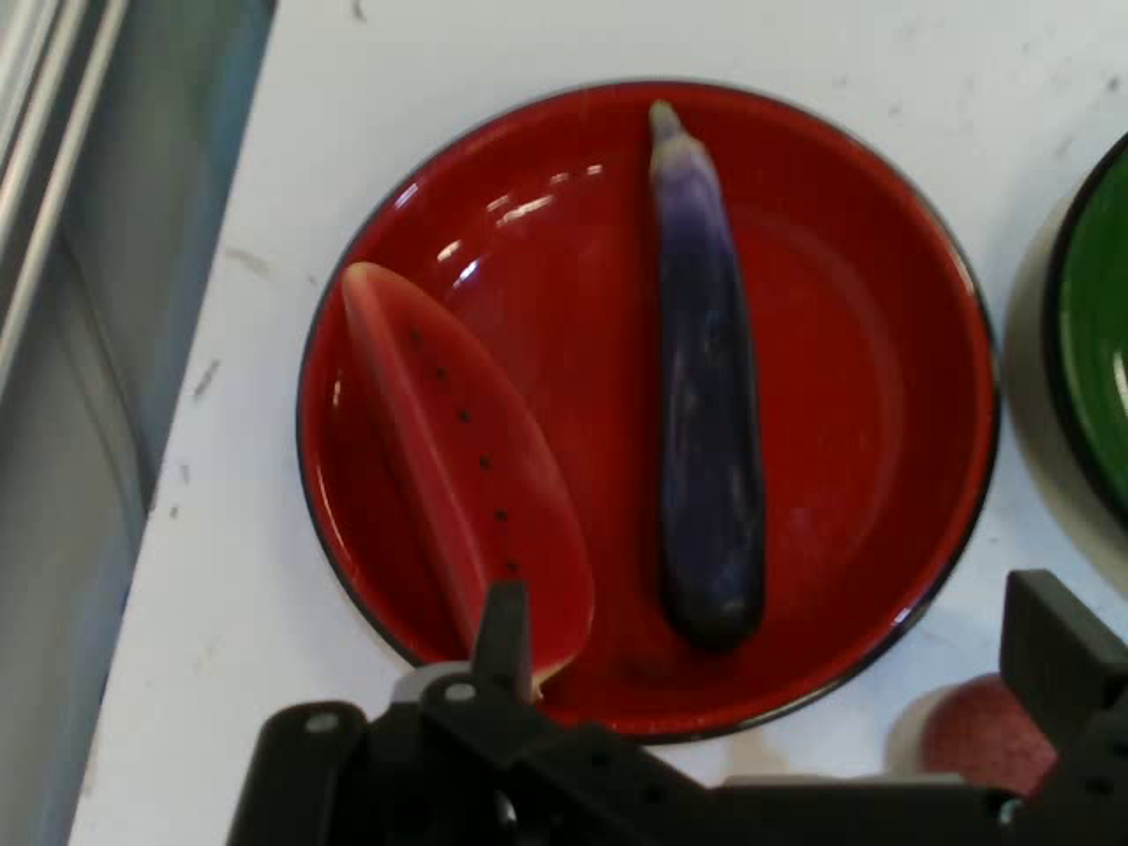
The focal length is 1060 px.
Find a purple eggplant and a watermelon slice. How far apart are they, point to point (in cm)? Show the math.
Purple eggplant: pixel (714, 512), depth: about 34.9 cm
Watermelon slice: pixel (476, 467), depth: about 33.6 cm
Difference across the image: about 7.8 cm
Depth difference = 34.9 - 33.6 = 1.3 cm
Distance = sqrt(difference across the image^2 + depth difference^2) = sqrt(7.8^2 + 1.3^2) = 7.9 cm
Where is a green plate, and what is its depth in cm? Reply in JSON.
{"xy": [1086, 282], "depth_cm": 37.2}
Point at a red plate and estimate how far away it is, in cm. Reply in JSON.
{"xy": [526, 224], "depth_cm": 43.2}
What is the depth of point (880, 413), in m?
0.386
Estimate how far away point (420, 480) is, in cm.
32.9
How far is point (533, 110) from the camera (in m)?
0.413
